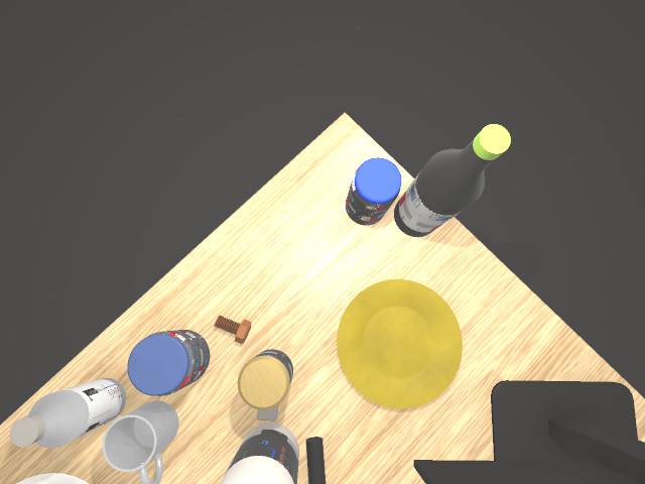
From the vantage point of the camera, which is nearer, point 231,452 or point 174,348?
point 174,348

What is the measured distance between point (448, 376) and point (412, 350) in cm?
6.5

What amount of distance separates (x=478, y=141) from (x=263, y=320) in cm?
41.5

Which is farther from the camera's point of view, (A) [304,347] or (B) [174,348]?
(A) [304,347]

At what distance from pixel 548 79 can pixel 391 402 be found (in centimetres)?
134.3

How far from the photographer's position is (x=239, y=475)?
0.425m

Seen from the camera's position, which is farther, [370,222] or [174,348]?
[370,222]

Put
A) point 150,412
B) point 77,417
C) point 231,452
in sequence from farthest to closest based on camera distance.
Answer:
point 231,452 → point 150,412 → point 77,417

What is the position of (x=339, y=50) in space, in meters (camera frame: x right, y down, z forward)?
(0.058, -0.661, 1.454)

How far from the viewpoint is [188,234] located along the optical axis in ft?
4.346

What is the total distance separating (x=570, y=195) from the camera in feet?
4.545

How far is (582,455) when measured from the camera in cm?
62.8

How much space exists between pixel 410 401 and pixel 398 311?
135mm

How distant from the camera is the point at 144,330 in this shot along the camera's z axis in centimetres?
65.2

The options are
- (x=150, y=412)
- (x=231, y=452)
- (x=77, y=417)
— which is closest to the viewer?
(x=77, y=417)

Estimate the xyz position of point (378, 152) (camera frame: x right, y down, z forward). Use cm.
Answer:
(9.5, -15.2, 71.5)

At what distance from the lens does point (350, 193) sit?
1.993 feet

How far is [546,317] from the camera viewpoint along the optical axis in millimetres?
673

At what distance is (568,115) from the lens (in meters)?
1.436

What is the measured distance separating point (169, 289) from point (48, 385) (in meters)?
0.224

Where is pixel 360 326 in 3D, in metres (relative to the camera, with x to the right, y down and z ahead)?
(0.059, 0.131, 0.655)

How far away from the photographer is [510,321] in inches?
26.40

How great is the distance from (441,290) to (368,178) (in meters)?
0.239
